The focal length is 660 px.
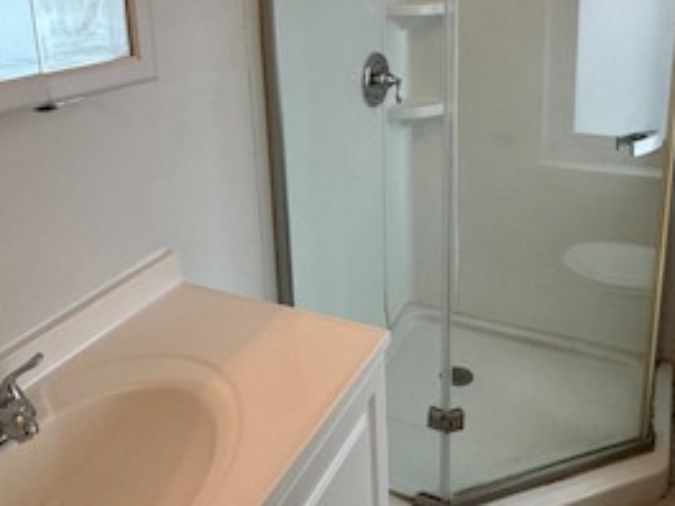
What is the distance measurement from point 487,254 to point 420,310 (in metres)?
0.28

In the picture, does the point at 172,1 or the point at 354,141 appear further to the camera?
the point at 354,141

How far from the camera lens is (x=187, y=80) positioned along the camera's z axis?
1.25 m

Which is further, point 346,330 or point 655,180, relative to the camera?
point 655,180

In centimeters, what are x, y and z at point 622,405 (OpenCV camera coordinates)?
(84, 42, 203)

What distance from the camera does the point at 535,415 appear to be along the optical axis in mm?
2057

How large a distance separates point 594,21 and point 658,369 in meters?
1.15

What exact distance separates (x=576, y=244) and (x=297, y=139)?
1.00m

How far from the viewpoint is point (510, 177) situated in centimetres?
205

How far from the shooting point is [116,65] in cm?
101

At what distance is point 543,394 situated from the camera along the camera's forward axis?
2121 millimetres

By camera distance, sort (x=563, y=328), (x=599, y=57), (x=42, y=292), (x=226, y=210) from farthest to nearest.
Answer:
(x=563, y=328)
(x=599, y=57)
(x=226, y=210)
(x=42, y=292)

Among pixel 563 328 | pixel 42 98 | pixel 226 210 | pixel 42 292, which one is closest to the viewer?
pixel 42 98

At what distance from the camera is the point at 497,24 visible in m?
1.85

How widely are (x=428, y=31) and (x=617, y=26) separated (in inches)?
21.5

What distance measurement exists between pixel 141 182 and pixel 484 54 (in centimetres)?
113

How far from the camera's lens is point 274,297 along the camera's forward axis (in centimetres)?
168

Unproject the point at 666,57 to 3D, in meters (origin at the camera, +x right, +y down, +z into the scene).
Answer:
(0.91, -0.55, 1.73)

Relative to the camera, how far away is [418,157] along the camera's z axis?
2.04 meters

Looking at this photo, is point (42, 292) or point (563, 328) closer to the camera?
point (42, 292)

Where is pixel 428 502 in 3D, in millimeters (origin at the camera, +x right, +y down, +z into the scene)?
(235, 606, 1826)

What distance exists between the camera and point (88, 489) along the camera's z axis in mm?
1026

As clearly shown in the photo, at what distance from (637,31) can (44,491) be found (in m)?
1.76
